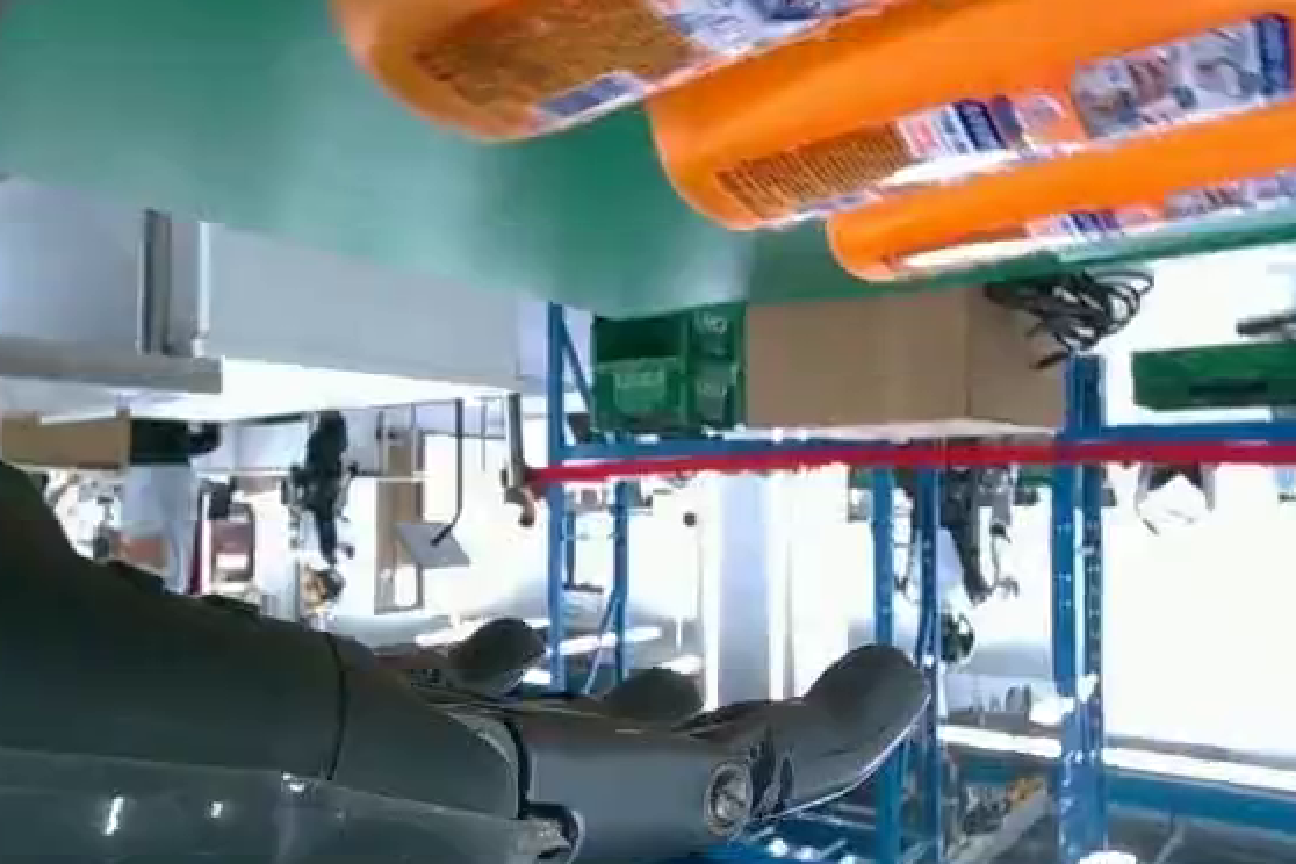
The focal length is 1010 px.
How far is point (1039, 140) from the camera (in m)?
0.287
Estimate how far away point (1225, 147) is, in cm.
32.8
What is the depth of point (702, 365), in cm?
268.2
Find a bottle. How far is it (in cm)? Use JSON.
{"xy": [533, 3], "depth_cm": 20.8}
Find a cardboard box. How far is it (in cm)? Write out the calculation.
Position in the image: (895, 365)
Edges: (746, 362), (1032, 362)
Apparent size = 1032 - 746 = 286 px
Actual size ≈ 23.3 cm
Distance = focal length × actual size / apparent size = 1010 × 23.3 / 286 = 82.3 cm
